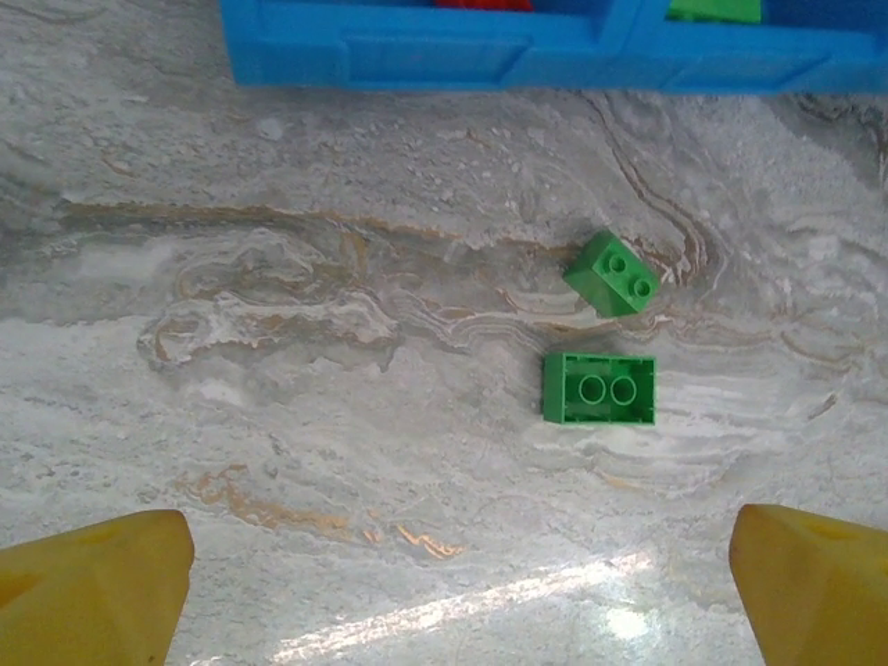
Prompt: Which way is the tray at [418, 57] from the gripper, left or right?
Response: left

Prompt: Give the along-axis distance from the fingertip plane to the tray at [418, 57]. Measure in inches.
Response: 6.5 inches.

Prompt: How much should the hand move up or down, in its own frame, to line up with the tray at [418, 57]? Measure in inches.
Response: That's 3.1 inches up, gripper frame.

